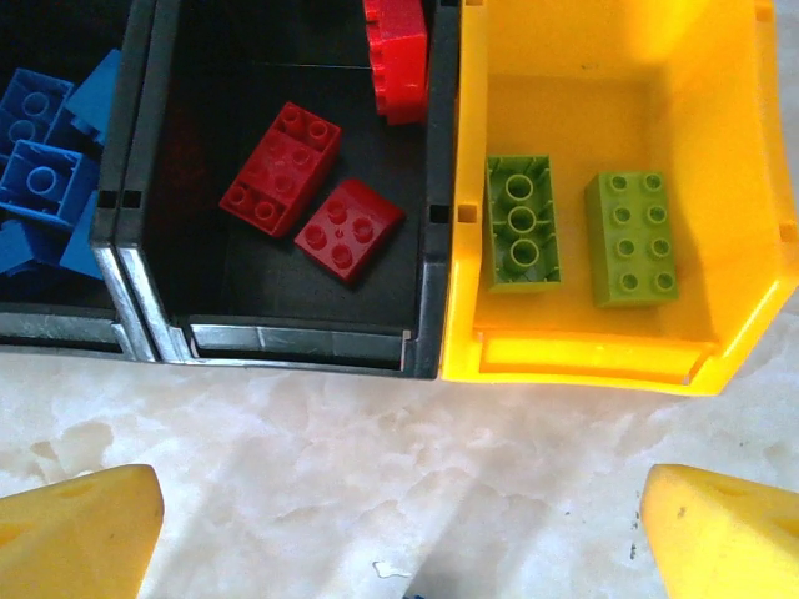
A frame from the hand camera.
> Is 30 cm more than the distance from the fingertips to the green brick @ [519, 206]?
Yes
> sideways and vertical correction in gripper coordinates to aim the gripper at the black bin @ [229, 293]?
Left by 8.6 cm, then down by 3.0 cm
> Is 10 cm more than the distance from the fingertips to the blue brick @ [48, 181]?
No
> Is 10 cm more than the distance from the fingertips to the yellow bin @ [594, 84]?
No
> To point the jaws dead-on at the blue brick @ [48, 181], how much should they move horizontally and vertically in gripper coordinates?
Left by 16.1 cm, then up by 2.6 cm
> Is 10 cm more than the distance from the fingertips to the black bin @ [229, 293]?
No
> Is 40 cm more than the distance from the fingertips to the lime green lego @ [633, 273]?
Yes
